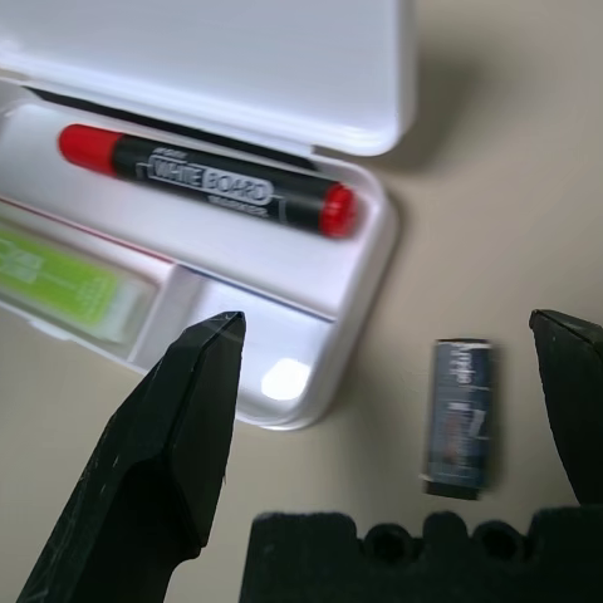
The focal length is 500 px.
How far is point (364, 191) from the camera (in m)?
0.16
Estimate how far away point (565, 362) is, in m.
0.10
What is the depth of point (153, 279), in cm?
17.6
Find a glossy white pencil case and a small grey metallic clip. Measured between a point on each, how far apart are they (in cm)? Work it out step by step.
Glossy white pencil case: pixel (371, 270), depth ≈ 15.8 cm
Small grey metallic clip: pixel (462, 416), depth ≈ 13.4 cm
Offset in the image plane ≈ 4.7 cm
Depth offset = 15.8 − 13.4 = 2.4 cm
Distance = √(offset in the image plane² + depth offset²) = √(4.7² + 2.4²) = 5.3 cm
